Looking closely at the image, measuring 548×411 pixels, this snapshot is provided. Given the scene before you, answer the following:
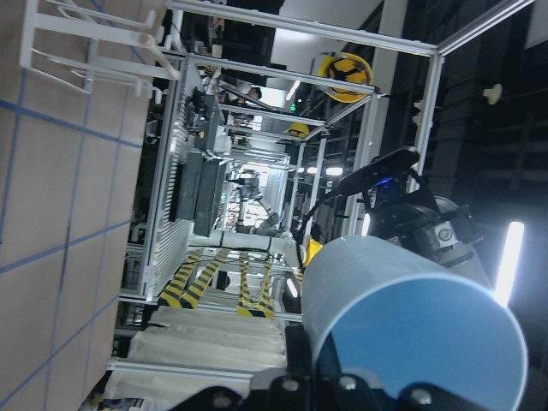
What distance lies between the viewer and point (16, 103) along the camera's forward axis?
2.095 feet

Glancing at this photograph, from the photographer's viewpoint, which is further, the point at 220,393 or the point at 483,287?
the point at 483,287

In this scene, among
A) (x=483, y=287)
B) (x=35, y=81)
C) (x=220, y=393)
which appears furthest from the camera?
(x=35, y=81)

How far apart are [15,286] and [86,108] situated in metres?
0.406

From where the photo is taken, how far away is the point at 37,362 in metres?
0.855

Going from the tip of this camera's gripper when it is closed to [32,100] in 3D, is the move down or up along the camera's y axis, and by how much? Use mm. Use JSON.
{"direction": "up", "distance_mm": 240}

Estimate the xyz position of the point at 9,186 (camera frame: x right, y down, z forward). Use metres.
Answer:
(-0.444, -0.035, 0.660)

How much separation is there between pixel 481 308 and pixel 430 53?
4.811 feet

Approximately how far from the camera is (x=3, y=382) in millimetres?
732

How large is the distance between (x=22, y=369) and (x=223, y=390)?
0.894 meters

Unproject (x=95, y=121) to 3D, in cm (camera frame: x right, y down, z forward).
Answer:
(-42.3, -20.1, 92.9)

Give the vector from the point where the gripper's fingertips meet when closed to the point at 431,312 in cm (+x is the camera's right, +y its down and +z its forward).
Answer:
(5.9, -0.9, 2.1)

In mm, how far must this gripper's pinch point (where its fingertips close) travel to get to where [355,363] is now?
45

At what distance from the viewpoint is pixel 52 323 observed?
0.900 m

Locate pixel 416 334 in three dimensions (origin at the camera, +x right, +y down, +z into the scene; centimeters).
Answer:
(6.6, 6.0, 18.6)

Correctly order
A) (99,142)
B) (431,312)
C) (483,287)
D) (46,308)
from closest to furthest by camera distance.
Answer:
(483,287)
(431,312)
(46,308)
(99,142)

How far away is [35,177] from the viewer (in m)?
0.731

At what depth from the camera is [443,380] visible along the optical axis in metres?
0.173

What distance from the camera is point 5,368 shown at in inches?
28.83

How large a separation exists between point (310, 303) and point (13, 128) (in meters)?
0.678

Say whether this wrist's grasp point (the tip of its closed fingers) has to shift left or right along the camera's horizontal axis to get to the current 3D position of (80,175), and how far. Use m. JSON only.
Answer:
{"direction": "left", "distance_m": 0.458}

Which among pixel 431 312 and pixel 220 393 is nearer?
pixel 220 393

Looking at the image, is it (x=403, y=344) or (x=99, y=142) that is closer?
(x=403, y=344)

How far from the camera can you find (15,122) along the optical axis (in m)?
0.648

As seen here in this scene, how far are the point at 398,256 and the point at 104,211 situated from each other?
1.043 m

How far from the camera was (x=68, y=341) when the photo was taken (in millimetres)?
985
